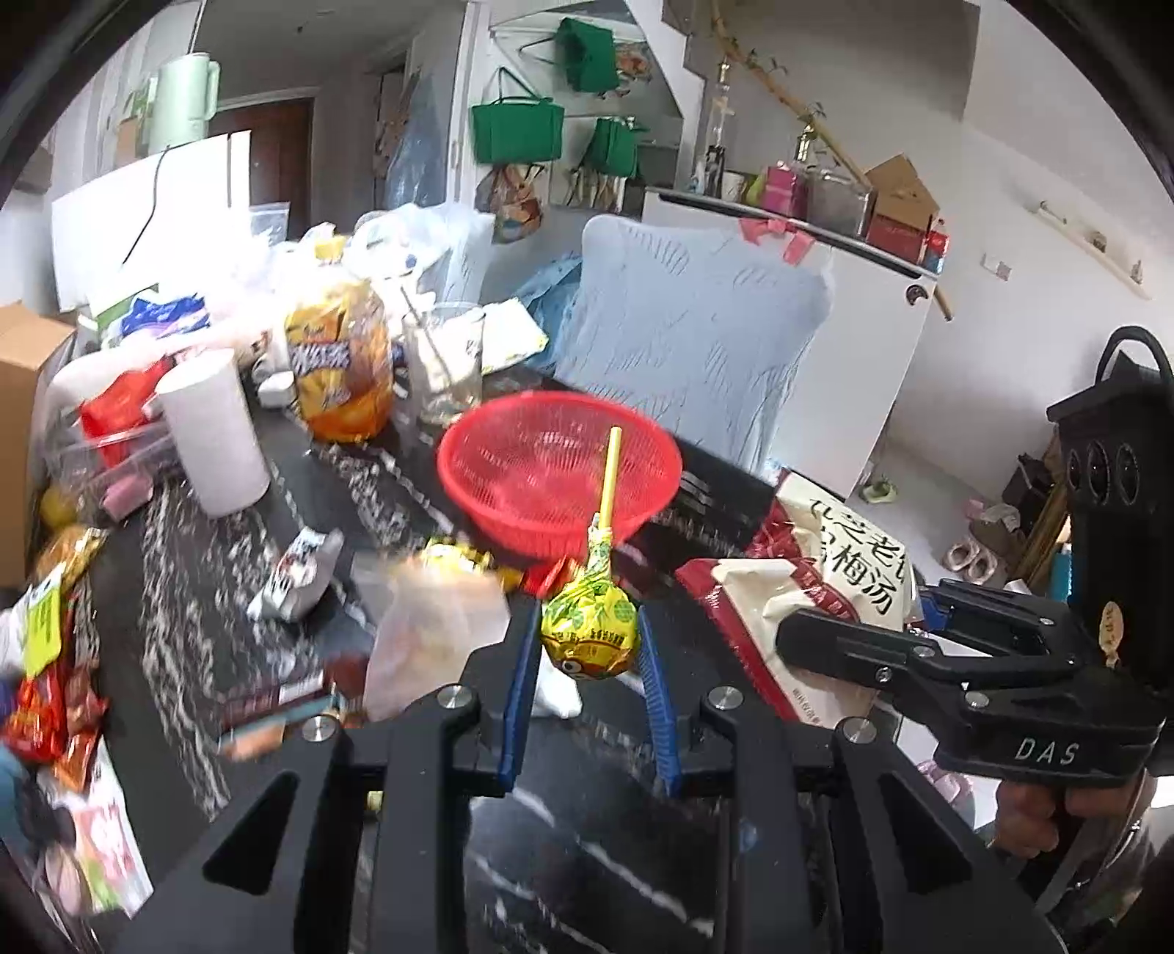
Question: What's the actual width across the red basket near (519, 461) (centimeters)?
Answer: approx. 16.8 cm

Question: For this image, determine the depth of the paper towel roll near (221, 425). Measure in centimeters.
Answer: approx. 27.1 cm

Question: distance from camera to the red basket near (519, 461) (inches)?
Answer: approx. 15.7 in

